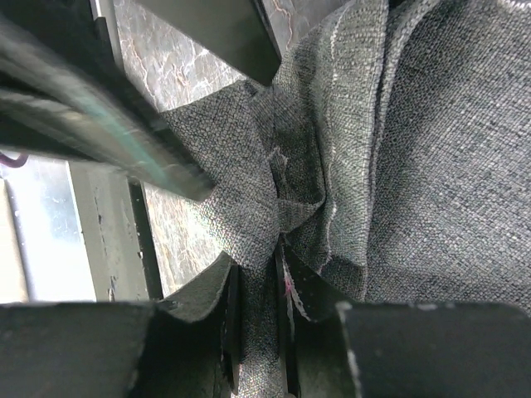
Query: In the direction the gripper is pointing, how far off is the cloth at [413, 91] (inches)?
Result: 0.5
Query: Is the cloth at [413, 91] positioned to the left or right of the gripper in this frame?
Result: right
